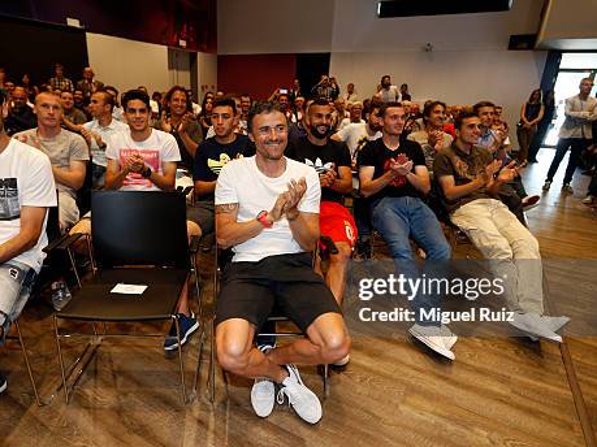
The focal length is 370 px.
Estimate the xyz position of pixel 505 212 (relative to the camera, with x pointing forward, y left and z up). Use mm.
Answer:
(2889, -1543, 83)

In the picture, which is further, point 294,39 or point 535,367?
point 294,39

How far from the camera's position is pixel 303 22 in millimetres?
12421

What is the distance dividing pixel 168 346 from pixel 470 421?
1.65 meters

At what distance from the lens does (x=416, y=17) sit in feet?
36.1

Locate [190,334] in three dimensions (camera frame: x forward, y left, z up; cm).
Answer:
(228, 69, -70)

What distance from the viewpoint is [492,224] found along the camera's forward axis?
2735 millimetres

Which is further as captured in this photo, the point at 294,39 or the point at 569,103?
the point at 294,39

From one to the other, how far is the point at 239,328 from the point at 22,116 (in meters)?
4.56

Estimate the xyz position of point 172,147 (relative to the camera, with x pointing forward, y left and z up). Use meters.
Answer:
(2.79, 0.98, 0.59)

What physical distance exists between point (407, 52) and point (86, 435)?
40.3 ft

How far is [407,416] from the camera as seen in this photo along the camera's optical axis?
184 cm

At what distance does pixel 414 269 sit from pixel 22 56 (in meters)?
8.24

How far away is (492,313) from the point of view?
275cm

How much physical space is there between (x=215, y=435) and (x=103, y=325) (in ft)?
3.64

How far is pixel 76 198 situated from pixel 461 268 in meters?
3.30

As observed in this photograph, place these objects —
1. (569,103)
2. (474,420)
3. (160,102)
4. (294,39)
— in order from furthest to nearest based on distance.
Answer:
1. (294,39)
2. (160,102)
3. (569,103)
4. (474,420)

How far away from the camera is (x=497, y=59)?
34.6 ft

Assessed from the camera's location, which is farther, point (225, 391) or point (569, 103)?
point (569, 103)

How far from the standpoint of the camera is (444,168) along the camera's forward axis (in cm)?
288

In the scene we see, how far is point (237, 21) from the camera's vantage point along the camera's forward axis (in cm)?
1318

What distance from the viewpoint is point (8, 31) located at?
6.41m

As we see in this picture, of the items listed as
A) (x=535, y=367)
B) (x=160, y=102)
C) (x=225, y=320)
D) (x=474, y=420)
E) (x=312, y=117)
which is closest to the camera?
(x=225, y=320)
